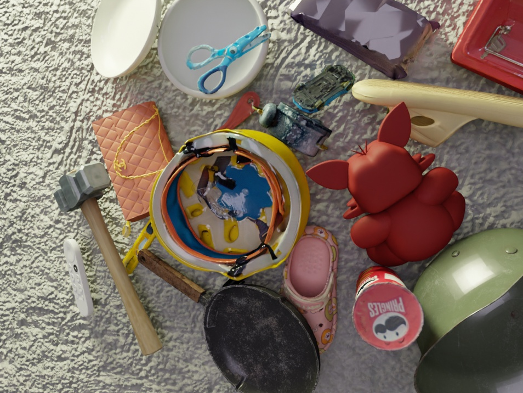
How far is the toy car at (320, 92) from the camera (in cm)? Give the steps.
Edge pixels: (296, 106), (350, 71)
True size ≈ 9.5 cm
Apparent size = sqrt((350 - 296)^2 + (106 - 71)^2) = 64 px
Focal length ≈ 500 px
Distance = focal length * true size / apparent size = 500 * 9.5 / 64 = 74.2 cm
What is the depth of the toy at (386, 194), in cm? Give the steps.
Edge pixels: (367, 143), (443, 248)
True size ≈ 17.5 cm
Apparent size = sqrt((443 - 367)^2 + (248 - 143)^2) = 130 px
Distance = focal length * true size / apparent size = 500 * 17.5 / 130 = 67.3 cm
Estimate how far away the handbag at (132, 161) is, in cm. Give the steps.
Edge pixels: (111, 115), (148, 216)
True size ≈ 17.5 cm
Apparent size = sqrt((148 - 111)^2 + (216 - 115)^2) = 108 px
Distance = focal length * true size / apparent size = 500 * 17.5 / 108 = 81.0 cm
